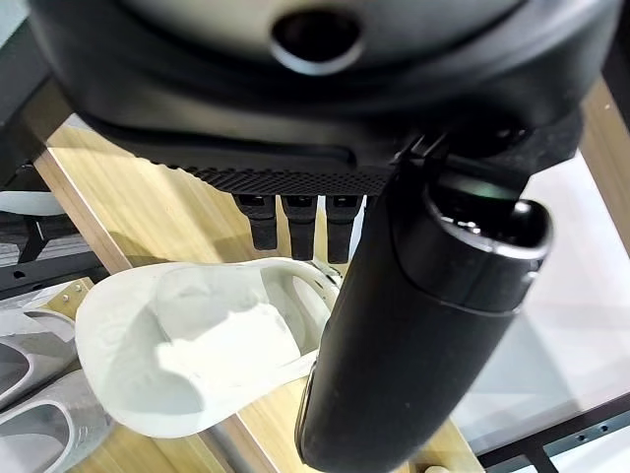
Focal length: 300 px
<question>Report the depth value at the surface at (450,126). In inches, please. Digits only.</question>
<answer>2.1</answer>
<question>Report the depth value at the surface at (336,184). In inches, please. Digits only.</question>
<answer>3.3</answer>
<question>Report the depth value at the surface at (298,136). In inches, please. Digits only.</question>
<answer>2.1</answer>
